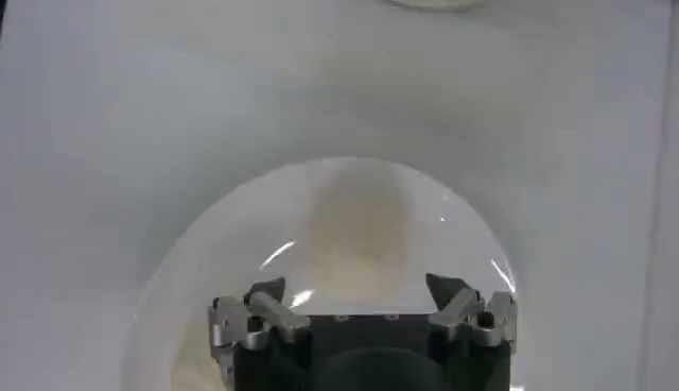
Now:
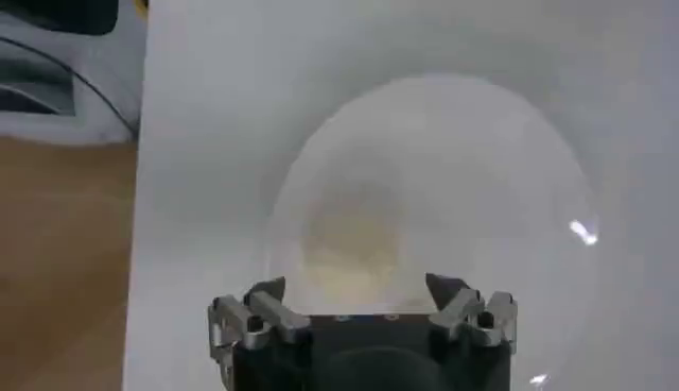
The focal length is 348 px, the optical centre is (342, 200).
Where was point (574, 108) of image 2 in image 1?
[507, 192]
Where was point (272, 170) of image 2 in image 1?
[146, 258]
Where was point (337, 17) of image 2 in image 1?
[240, 82]
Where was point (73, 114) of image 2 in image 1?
out of view
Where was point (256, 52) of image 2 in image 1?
[136, 118]
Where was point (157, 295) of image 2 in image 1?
out of view
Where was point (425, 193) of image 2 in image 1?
[333, 288]
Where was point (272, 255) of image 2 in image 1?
[133, 365]
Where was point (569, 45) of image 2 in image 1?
[503, 124]
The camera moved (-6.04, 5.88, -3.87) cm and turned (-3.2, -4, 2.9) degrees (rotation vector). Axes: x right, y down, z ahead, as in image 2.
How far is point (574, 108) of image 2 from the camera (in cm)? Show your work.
In image 1: (507, 192)
Lens distortion: small
Corrected for the turn = (507, 192) rotated by (3.2, 4, -2.9) degrees = (537, 163)
Parallax in y = 163 - 108 = 55 px
Pixels from centre = 163 - 200 = -37 px
Depth = (focal length · move down - pixels from centre · move ahead) / parallax = (348 · 5.88 - (-37) · (-3.87)) / 55 = (2046.24 - 143.19) / 55 = 1903.05 / 55 = 34.6 cm
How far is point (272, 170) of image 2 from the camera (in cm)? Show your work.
In image 1: (146, 258)
Lens distortion: small
Corrected for the turn = (146, 258) rotated by (3.2, 4, -2.9) degrees = (181, 245)
Parallax in x = 181 - 272 = -91 px
Pixels from centre = 181 - 342 = -161 px
Depth = (focal length · move right - pixels from centre · move ahead) / parallax = (348 · (-6.04) - (-161) · (-3.87)) / (-91) = (-2101.92 - 623.07) / (-91) = -2724.99 / (-91) = 29.9 cm
